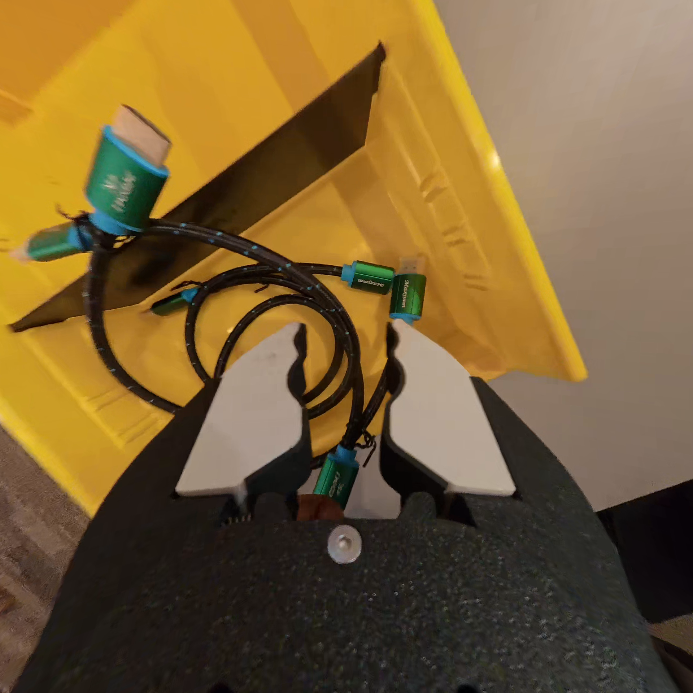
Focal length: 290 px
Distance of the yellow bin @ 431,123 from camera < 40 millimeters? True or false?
False.
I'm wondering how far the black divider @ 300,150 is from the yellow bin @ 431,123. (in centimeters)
About 6.2 centimeters.
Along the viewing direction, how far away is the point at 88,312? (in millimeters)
About 128 millimeters.
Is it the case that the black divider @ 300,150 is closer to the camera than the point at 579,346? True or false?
True.
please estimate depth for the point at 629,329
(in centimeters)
About 19.5 centimeters.
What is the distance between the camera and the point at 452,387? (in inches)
About 3.5 inches.
